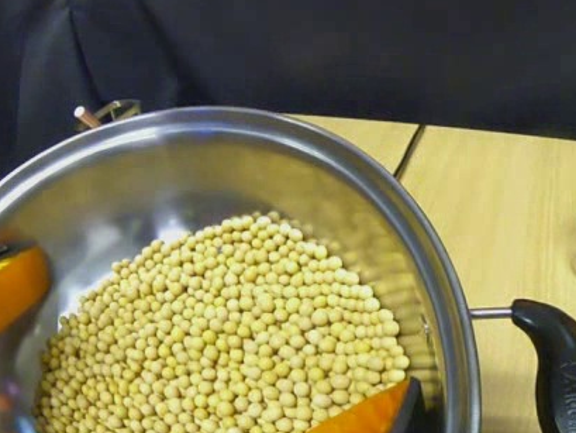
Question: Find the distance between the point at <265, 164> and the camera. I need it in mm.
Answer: Roughly 220 mm.

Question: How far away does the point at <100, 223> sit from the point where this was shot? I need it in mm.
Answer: Roughly 254 mm.

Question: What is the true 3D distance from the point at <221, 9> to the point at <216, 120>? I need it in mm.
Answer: Roughly 495 mm.

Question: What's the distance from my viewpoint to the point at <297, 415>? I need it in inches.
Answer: Roughly 6.5 in.

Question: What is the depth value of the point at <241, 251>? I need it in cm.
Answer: Roughly 23.1 cm.

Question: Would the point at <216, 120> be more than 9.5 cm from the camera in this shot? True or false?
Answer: True.

